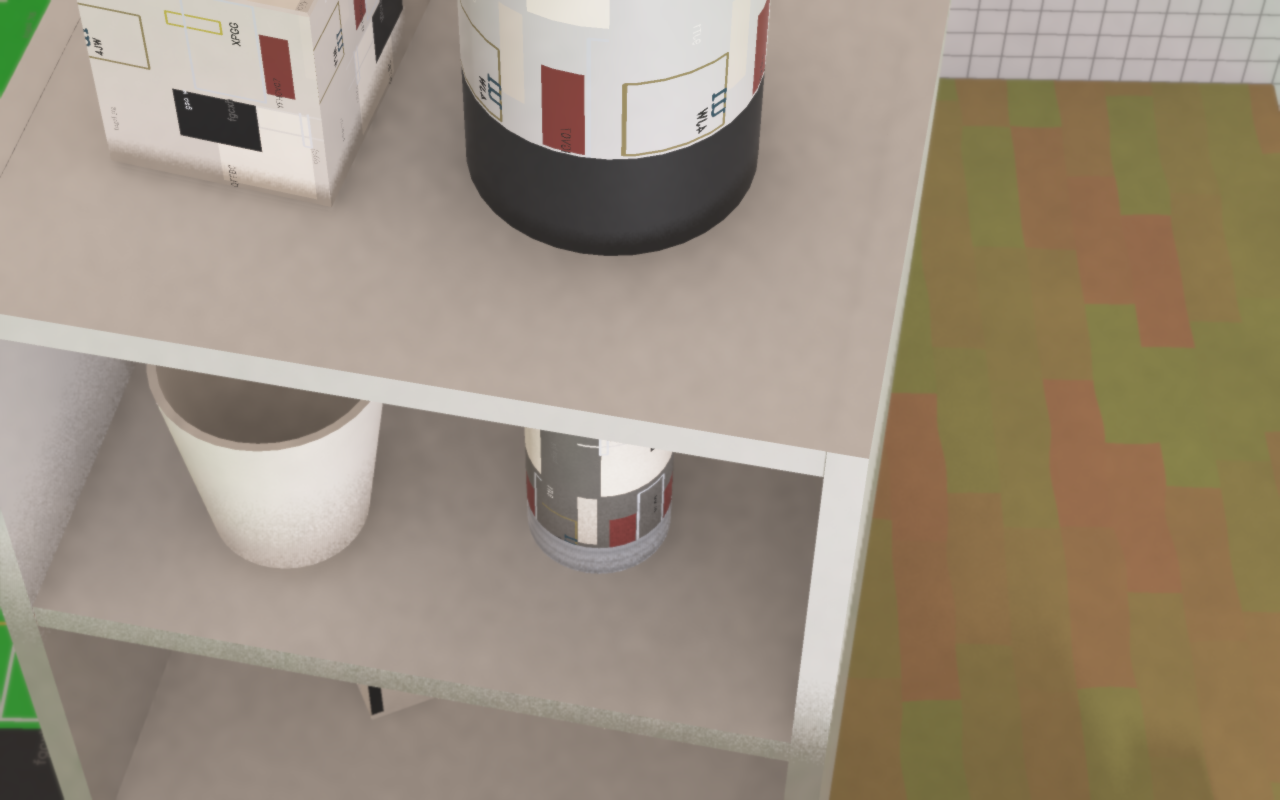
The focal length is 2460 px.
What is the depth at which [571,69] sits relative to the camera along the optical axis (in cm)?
65.8

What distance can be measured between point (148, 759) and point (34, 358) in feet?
0.764

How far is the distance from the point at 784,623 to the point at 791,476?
0.201 ft

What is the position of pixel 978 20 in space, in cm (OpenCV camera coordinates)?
(22.2, -24.9, 162.0)

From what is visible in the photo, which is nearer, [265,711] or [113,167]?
[113,167]

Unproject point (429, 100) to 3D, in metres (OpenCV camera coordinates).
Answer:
(-0.064, -0.091, 0.752)

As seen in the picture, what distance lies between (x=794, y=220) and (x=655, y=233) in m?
0.044

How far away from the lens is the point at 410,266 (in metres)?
0.710

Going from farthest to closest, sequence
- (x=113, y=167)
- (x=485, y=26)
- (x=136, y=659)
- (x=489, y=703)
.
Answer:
1. (x=136, y=659)
2. (x=489, y=703)
3. (x=113, y=167)
4. (x=485, y=26)

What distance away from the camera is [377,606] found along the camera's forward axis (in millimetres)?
820

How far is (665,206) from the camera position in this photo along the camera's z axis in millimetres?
701

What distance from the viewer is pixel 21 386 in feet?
2.540

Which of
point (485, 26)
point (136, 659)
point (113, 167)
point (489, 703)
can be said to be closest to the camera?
point (485, 26)

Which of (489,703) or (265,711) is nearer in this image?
(489,703)

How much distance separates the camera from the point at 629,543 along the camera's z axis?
82.0 centimetres

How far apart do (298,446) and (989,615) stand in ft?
2.313

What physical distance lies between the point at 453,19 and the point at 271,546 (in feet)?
0.604

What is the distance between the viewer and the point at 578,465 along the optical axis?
2.572 feet

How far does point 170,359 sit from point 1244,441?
0.918 meters

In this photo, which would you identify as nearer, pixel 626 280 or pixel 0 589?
pixel 626 280

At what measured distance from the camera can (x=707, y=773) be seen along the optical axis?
3.141 feet

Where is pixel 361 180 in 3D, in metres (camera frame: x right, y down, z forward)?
(-0.083, -0.065, 0.731)

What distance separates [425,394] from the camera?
2.250 feet
